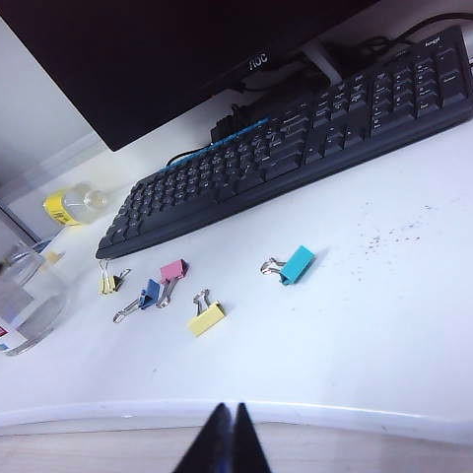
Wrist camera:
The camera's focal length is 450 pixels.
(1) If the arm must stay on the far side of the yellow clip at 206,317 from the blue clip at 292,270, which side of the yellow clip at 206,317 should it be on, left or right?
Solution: left
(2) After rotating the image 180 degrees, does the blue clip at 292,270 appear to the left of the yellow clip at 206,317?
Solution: yes
